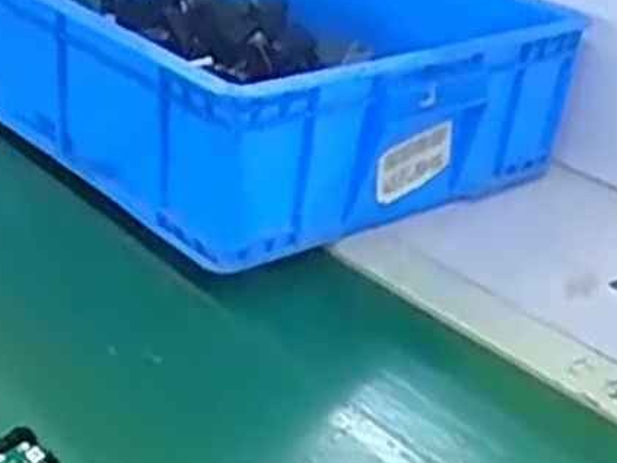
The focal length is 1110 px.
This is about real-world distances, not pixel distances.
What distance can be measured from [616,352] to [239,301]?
290 millimetres

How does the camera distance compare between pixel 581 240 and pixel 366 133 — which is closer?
pixel 366 133

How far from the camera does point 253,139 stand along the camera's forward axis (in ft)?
2.46

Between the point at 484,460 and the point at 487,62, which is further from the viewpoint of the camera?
the point at 487,62

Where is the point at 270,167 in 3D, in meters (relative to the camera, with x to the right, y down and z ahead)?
(-0.026, -0.045, 0.770)

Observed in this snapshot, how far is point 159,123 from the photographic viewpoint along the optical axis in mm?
801

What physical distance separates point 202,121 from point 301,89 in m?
0.07

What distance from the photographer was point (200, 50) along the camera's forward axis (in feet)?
3.59

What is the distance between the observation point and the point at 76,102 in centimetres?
87.5

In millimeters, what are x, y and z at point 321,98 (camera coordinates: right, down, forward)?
(9, -93, 779)

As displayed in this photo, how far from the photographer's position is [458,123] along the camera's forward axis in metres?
0.90

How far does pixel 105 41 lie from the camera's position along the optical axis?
0.84 meters

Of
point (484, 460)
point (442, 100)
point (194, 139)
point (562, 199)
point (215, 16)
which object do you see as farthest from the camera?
point (215, 16)

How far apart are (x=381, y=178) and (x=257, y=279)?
128 mm

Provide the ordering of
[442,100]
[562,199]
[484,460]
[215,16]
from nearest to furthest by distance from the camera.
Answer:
[484,460] → [442,100] → [562,199] → [215,16]

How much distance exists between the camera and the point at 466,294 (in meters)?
0.84

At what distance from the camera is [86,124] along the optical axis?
881 millimetres

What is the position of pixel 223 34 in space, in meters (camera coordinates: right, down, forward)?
(-0.084, -0.196, 1.098)

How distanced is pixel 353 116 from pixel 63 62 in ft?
0.85

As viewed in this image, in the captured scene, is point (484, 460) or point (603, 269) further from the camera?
point (603, 269)

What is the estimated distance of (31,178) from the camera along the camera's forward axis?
1.19m

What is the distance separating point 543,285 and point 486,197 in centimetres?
13.1

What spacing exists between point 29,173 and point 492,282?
1.863 ft
